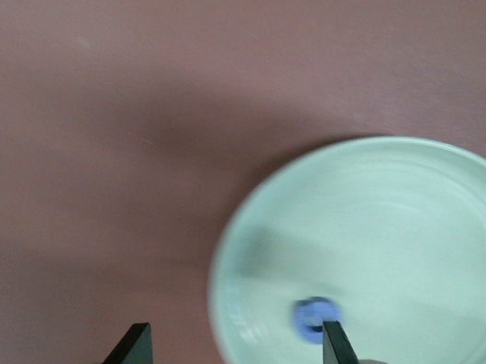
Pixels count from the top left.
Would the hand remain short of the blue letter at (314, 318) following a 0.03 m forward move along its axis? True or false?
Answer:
True.
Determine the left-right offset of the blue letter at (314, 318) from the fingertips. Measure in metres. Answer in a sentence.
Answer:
To line the gripper up with the blue letter at (314, 318), it needs to move 0.047 m to the right.
